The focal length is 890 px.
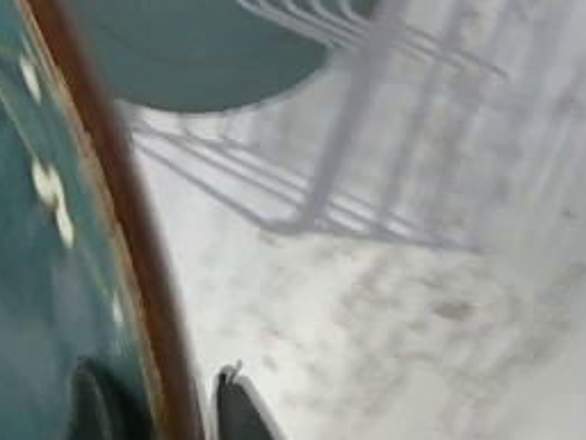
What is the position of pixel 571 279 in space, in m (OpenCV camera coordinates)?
(0.111, 0.024, 0.370)

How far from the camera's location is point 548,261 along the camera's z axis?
0.382m

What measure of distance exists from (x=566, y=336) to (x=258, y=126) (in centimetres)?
30.8

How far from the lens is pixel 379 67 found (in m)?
0.519

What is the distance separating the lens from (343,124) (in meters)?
0.534

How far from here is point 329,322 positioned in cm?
49.4

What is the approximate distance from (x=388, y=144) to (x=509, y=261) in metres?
0.119

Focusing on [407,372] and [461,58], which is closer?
[407,372]

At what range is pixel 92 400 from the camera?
0.403 ft

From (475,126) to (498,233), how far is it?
0.197 feet

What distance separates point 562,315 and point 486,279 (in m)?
0.046

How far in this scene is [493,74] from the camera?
44.1 centimetres

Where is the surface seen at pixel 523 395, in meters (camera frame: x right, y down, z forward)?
(0.094, 0.072, 0.373)

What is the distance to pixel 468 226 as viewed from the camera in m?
0.425

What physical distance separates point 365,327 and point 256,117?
0.702 ft

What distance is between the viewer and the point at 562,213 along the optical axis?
38.4 centimetres

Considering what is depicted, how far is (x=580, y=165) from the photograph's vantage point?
38.3cm

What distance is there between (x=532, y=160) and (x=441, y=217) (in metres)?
0.057

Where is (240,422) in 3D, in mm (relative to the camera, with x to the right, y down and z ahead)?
(-7, 27, 116)
